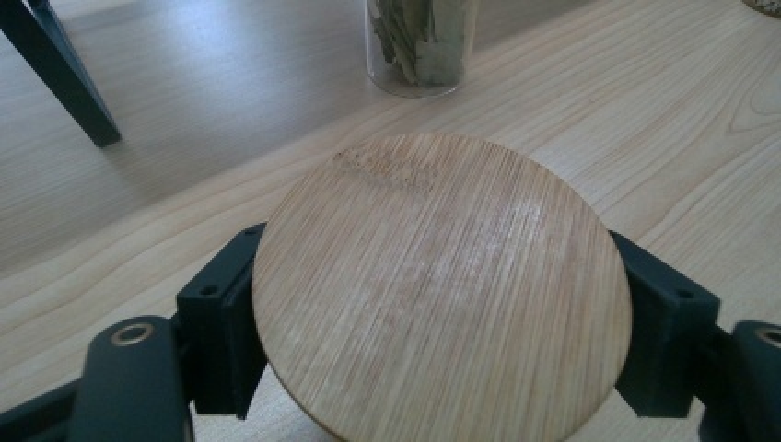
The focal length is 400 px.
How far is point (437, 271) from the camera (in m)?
0.062
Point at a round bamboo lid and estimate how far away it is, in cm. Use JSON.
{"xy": [442, 304], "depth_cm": 5.9}
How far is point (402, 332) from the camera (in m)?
0.056
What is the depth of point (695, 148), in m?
0.213
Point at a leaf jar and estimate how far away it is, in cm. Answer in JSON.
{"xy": [419, 30], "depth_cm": 20.8}
